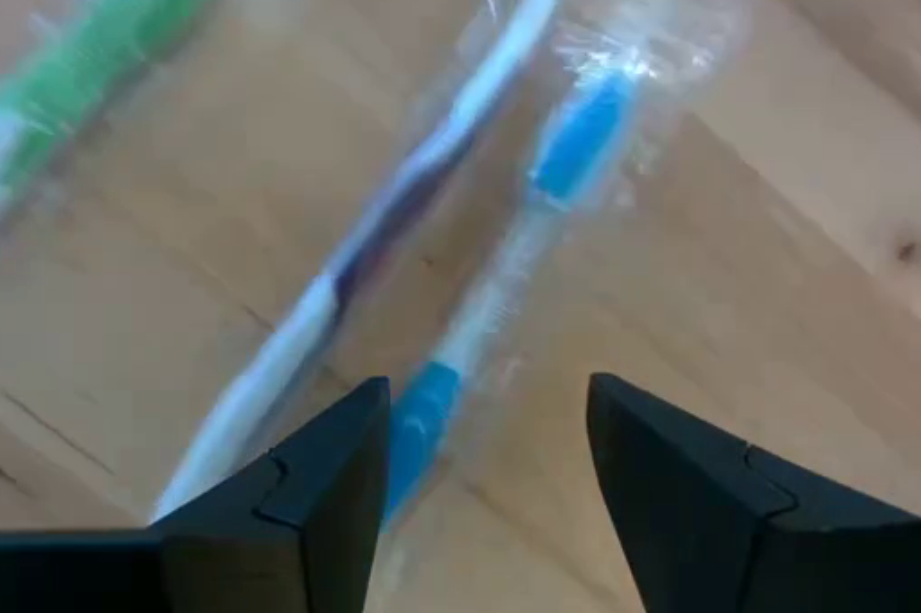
[request] how far to the blue-handled toothbrush at [466, 338] from the fingertips
Report lengths in centimetres.
[reply] 1.6 cm away.
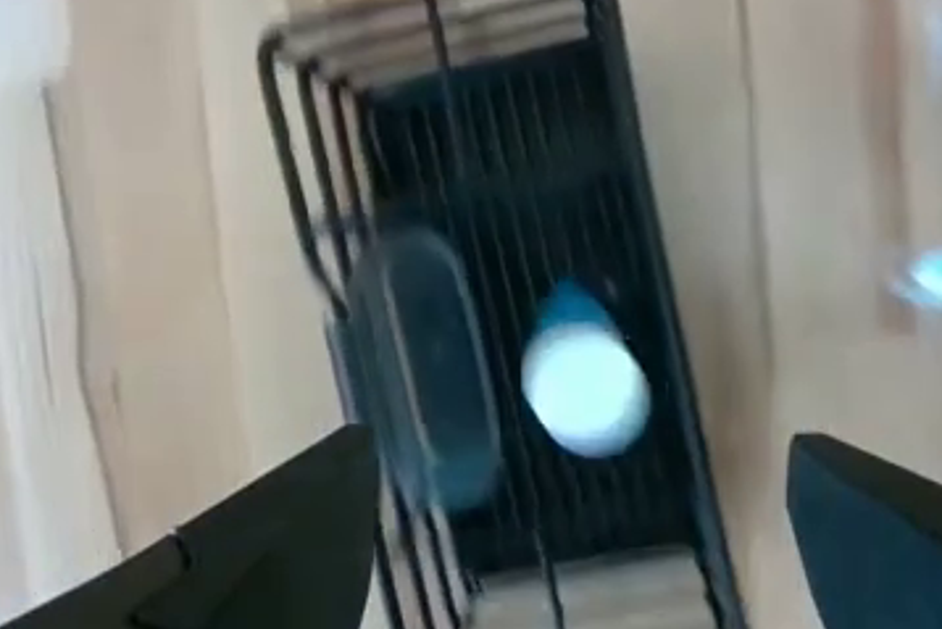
[request] how far to the caddy at [506, 322] from the fingertips
Report lengths in centimetres.
[reply] 19.7 cm away.
